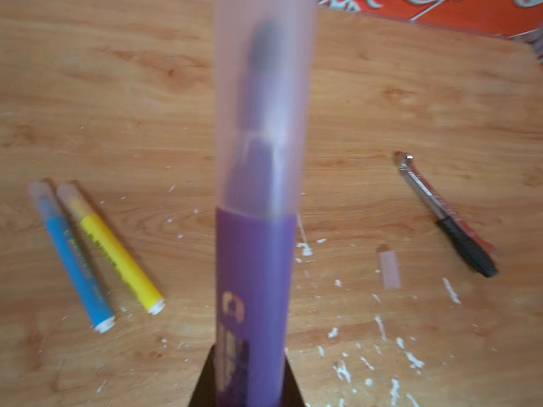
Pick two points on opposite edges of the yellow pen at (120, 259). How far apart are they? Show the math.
True size ≈ 13.9 cm
Edge pixels: (61, 185), (160, 310)
Apparent size = √((160 - 61)² + (310 - 185)²) = 159 px
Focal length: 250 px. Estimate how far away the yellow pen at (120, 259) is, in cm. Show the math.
Distance = focal length × true size / apparent size = 250 × 13.9 / 159 = 21.9 cm
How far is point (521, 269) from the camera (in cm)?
31.2
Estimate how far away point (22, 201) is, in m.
0.224
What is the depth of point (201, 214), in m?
0.253
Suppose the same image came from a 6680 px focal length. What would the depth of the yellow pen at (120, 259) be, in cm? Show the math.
Distance = focal length × true size / apparent size = 6680 × 13.9 / 159 = 584.0 cm
